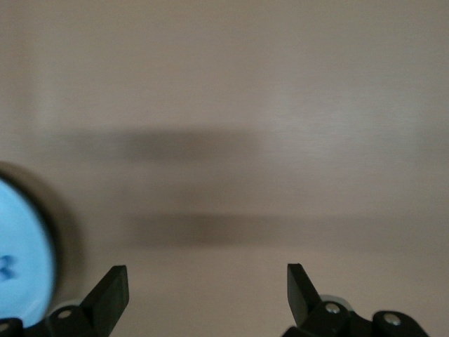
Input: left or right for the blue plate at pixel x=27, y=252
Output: Left!
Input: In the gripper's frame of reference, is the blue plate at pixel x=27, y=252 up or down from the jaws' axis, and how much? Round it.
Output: It's 4 cm down in the gripper's frame.
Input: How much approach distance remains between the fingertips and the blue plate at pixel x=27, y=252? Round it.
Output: 10 cm from the fingertips.
